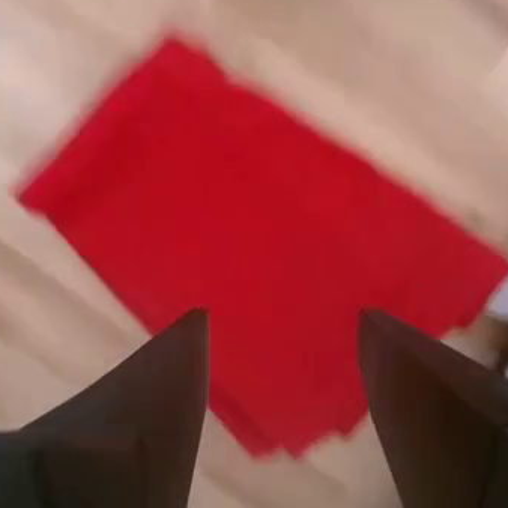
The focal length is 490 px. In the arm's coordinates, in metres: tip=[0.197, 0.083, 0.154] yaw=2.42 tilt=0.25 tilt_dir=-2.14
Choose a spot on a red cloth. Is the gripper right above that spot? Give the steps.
Red cloth: pixel (263, 253)
Where the gripper would land: (275, 242)
Offset right in the image ≈ -0.006 m
Offset up in the image ≈ -0.005 m
Image right, in the arm's axes = (cos(yaw), sin(yaw)) = (cos(2.42), sin(2.42)) = (-0.751, 0.661)
Image up, in the arm's axes = (-sin(yaw), cos(yaw)) = (-0.661, -0.751)
Move = offset right × image right + offset up × image up = -0.006 × (-0.751, 0.661) + (-0.005) × (-0.661, -0.751) = (0.008, 0.000) m
Goal = tip + move = (0.197, 0.083) + (0.008, 0.000) = (0.205, 0.083) m
Distance to move = √(0.008² + 0.000²) = 0.008 m
Lined up (within 0.02 m)? 0.008 < 0.02, so yes
